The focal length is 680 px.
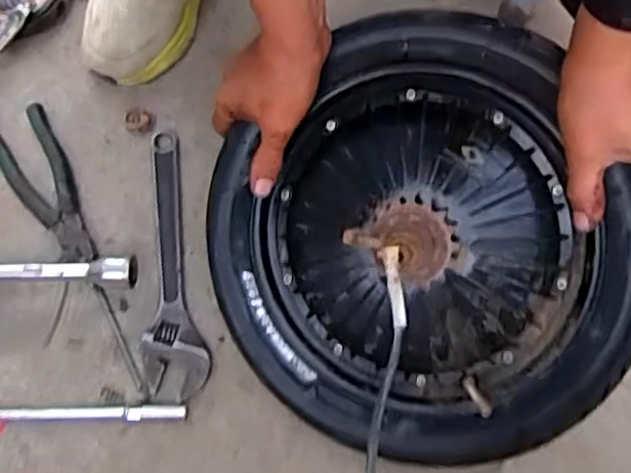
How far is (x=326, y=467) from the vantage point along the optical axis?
598 millimetres

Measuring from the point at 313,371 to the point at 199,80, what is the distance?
0.309 metres

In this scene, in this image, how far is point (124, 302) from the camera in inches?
24.53

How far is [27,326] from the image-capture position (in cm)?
61.7

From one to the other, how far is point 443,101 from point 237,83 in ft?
0.520

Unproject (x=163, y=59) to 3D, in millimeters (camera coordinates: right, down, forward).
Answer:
(-155, -182, 667)

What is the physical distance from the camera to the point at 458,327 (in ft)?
1.685

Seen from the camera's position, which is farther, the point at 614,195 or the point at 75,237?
the point at 75,237

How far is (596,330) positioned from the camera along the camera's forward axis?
1.632 ft

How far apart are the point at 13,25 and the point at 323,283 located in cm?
40.7

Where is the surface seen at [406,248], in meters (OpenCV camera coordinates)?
(0.058, 0.005, 0.440)

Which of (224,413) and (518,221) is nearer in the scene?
(518,221)

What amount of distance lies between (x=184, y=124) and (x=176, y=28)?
9.8 centimetres

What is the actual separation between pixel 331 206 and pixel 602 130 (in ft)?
0.662

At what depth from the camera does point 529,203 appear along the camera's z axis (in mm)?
497

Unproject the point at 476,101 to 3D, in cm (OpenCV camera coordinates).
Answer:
(12.1, -10.3, 49.6)

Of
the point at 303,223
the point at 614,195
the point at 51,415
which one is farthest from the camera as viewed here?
the point at 51,415

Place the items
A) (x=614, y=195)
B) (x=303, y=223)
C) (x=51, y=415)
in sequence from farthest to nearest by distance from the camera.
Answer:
(x=51, y=415) → (x=303, y=223) → (x=614, y=195)

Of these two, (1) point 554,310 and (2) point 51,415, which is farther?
(2) point 51,415

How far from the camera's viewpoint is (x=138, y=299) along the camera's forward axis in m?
0.624

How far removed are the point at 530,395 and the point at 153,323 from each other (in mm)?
317

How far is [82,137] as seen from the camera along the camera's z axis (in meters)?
0.658

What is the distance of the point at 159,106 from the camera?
0.666 metres
